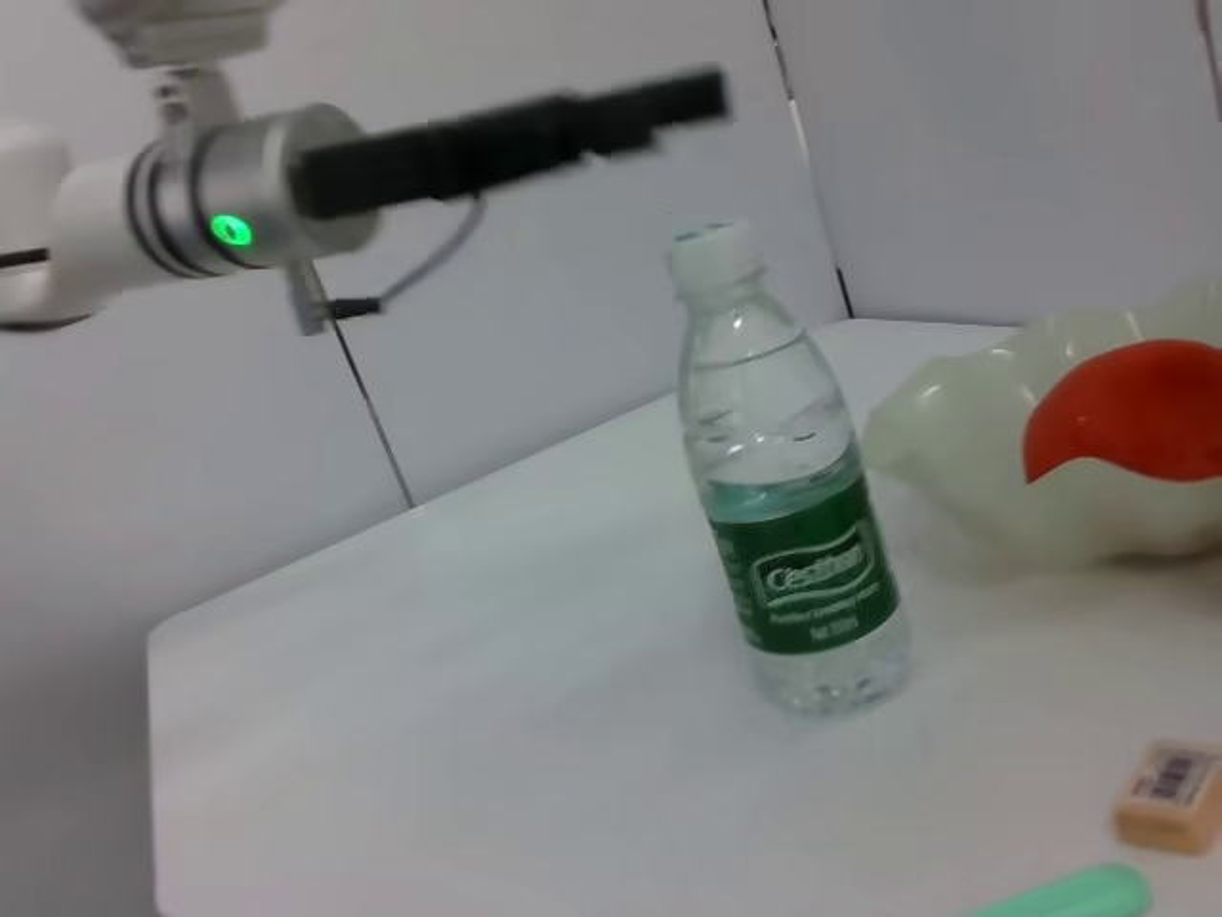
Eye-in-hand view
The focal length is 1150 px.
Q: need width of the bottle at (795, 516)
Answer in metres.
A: 0.059 m
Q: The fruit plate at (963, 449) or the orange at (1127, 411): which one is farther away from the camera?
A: the fruit plate
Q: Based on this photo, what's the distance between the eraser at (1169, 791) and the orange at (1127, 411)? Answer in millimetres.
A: 179 mm
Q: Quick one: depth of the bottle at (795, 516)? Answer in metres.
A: 0.391 m
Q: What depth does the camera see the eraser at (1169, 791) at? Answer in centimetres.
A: 30.9 cm
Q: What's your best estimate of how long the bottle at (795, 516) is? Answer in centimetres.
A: 17.6 cm
